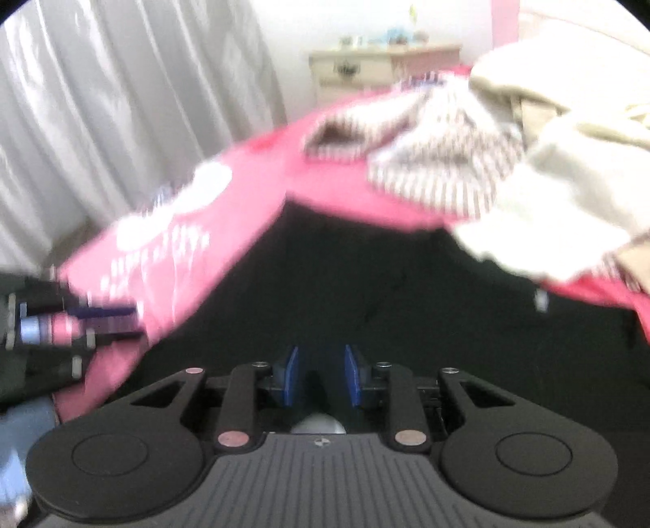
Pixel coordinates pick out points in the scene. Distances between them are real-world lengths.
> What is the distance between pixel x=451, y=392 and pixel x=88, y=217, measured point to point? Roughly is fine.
approx. 144 centimeters
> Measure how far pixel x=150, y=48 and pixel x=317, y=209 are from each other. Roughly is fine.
approx. 112 centimeters
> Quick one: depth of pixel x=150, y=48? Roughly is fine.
approx. 75 centimeters
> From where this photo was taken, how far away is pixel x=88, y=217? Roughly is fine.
approx. 101 centimeters
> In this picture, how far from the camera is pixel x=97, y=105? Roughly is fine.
approx. 76 centimeters
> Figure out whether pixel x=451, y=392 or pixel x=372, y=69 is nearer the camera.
pixel x=451, y=392
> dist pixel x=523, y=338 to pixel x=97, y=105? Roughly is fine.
approx. 134 centimeters
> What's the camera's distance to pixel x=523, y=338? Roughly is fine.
approx. 17 centimeters
